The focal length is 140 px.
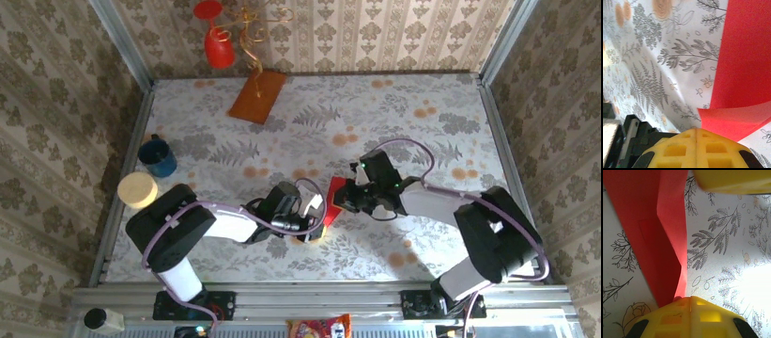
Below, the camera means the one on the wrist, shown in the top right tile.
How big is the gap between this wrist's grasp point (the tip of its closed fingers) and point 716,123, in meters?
0.047

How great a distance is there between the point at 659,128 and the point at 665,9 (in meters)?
0.190

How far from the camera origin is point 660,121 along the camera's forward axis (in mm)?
236

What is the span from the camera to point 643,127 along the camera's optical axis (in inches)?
7.26

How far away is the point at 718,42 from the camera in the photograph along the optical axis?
115 millimetres

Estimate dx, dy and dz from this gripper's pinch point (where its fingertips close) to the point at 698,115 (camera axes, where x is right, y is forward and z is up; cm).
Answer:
(0.7, 6.4, 0.0)

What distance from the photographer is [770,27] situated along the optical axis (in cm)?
8.2

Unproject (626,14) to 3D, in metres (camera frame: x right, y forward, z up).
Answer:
(-0.102, 0.237, 0.119)

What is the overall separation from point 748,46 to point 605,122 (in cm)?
11.3

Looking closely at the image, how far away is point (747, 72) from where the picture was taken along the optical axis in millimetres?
98

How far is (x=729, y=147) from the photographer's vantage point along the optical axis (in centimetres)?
6.6

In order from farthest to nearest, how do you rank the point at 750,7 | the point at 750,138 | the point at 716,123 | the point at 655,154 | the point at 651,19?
1. the point at 651,19
2. the point at 716,123
3. the point at 750,138
4. the point at 750,7
5. the point at 655,154

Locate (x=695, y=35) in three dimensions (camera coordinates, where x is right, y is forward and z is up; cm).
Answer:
(0.8, 13.2, 4.7)

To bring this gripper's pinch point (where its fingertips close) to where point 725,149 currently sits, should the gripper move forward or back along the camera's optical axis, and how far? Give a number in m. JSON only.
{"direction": "back", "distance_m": 0.026}

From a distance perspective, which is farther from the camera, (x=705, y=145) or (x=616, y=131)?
(x=616, y=131)

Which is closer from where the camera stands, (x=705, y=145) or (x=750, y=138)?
(x=705, y=145)

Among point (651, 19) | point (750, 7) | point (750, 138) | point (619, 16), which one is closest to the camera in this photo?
point (750, 7)

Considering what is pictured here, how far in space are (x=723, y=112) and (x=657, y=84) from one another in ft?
0.400

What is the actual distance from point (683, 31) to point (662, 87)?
0.089 meters

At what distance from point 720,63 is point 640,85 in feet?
0.627

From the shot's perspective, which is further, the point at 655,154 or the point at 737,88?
the point at 737,88

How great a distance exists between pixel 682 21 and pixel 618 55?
9.31 inches

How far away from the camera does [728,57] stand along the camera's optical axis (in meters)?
0.110

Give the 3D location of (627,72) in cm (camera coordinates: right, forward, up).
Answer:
(-12.8, 30.2, 2.5)

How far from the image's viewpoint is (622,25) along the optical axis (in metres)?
0.264

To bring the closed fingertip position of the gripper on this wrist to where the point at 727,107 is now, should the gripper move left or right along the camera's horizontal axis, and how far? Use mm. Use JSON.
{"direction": "right", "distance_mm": 29}

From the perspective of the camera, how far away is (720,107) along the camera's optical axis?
0.126m
